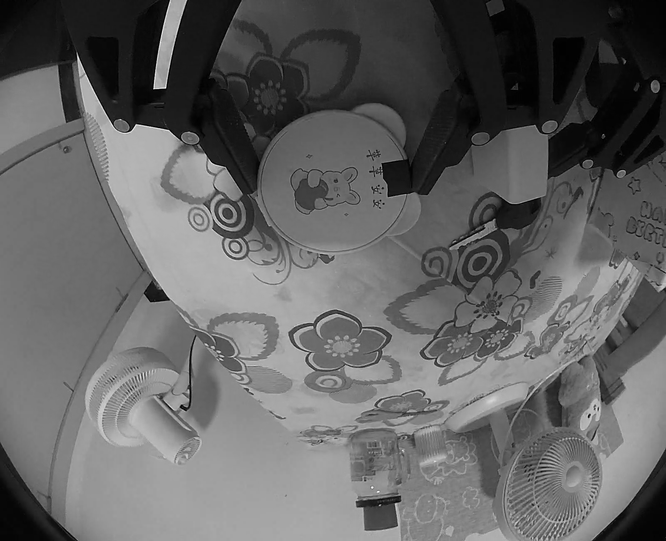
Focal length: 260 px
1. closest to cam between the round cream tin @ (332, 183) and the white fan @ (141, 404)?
The round cream tin.
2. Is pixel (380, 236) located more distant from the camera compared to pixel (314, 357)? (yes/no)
No.
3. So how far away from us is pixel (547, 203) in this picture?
0.134 meters.
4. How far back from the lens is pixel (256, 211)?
0.134 meters.
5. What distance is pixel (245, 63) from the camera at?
0.089 meters.
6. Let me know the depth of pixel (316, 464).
0.415 meters.
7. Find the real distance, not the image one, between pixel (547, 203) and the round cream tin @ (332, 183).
0.155 meters.
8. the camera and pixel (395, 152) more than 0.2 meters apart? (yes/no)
No.
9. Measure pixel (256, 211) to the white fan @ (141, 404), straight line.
0.555 meters.
